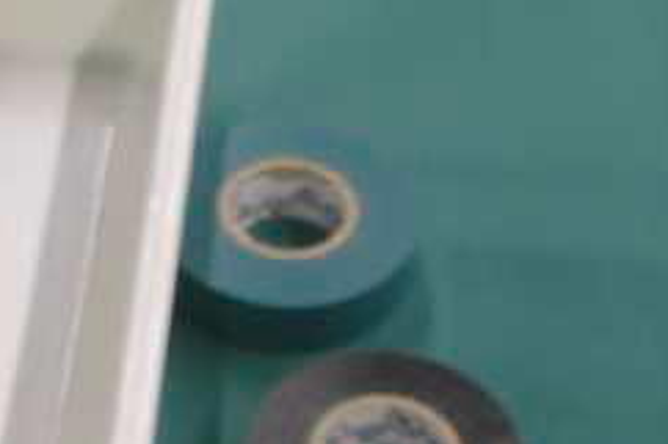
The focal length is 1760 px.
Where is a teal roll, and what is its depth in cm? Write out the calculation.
Position in the image: (302, 266)
Opposite edges: (214, 212), (404, 278)
Size in pixels = sqrt((404 - 214)^2 + (278 - 212)^2) = 201 px
True size ≈ 5.4 cm
Distance from the camera = focal length * true size / size in pixels = 1760 * 5.4 / 201 = 47.3 cm
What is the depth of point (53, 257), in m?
0.477
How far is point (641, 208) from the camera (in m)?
0.498
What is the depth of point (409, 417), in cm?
42.7
